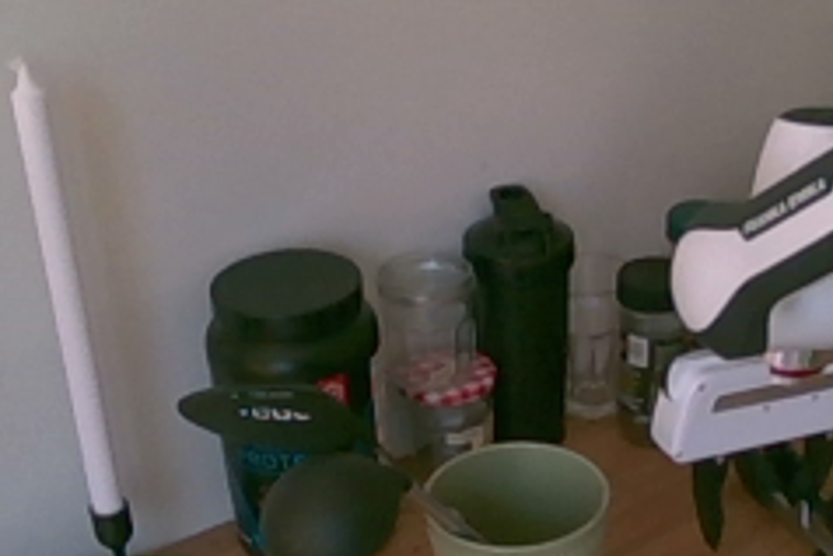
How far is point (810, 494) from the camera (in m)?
1.095
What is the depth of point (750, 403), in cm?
100.7
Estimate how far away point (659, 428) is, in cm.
100.8
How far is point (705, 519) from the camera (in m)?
1.068
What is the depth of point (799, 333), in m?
0.849
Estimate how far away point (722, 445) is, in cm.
101.5
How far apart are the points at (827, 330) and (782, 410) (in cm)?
17.9
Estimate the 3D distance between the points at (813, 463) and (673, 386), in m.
0.166
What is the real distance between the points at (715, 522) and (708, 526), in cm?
0.6
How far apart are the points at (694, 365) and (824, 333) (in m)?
0.143
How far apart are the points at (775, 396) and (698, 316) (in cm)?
18.9
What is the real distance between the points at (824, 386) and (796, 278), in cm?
28.0
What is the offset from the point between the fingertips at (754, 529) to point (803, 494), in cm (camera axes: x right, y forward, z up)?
3.9, 0.0, 2.8
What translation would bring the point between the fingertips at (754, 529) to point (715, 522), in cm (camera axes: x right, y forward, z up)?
-3.6, -4.1, 1.0
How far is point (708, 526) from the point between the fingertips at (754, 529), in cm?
5.6
